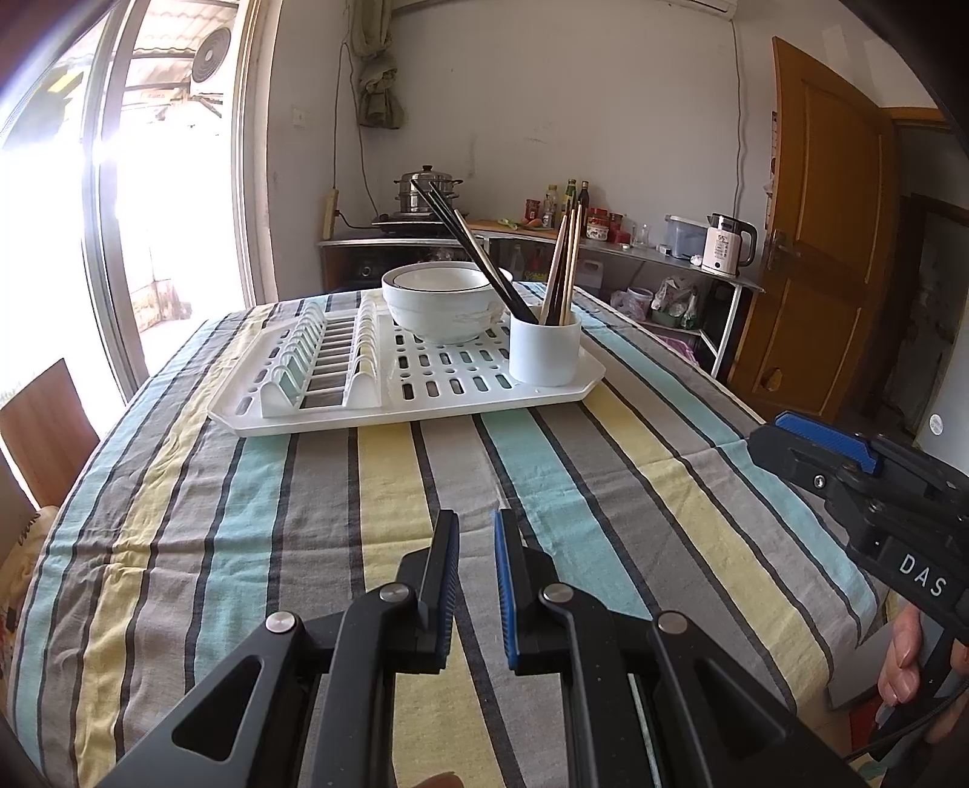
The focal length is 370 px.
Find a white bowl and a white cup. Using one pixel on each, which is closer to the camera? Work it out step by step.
White bowl: pixel (442, 302), depth ≈ 36.5 cm
White cup: pixel (543, 354), depth ≈ 32.9 cm
Comparison: 32.9 < 36.5
Answer: white cup
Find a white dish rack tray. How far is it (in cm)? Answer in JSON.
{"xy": [318, 370], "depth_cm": 37.1}
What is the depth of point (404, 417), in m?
0.29
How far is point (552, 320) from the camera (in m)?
0.36
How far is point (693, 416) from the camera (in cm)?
34.1
